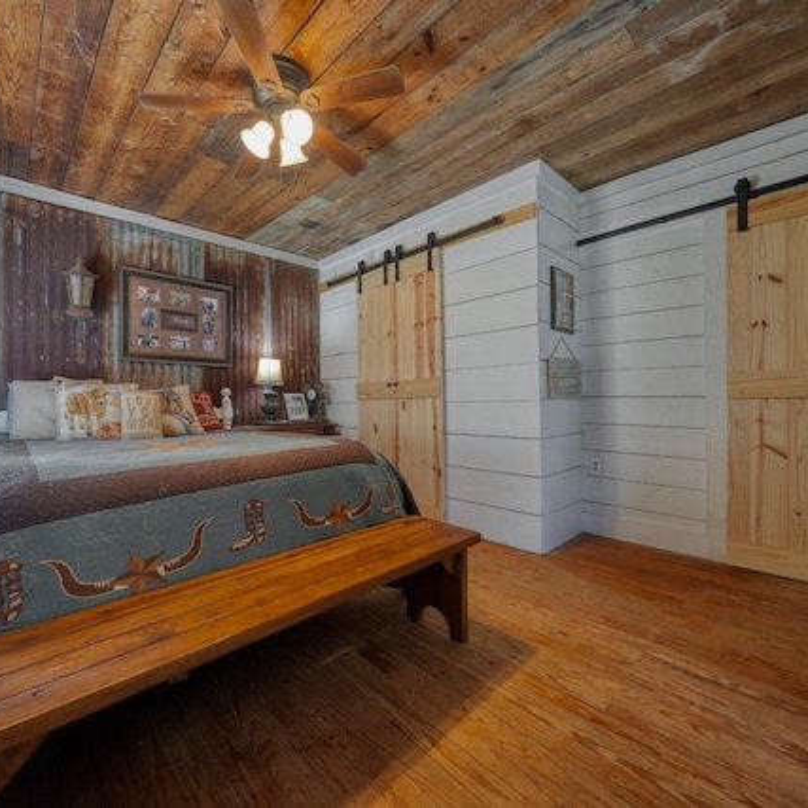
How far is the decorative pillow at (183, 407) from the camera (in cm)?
269.7
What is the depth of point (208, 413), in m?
3.119
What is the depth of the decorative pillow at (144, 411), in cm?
241.0
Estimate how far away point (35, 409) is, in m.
2.420
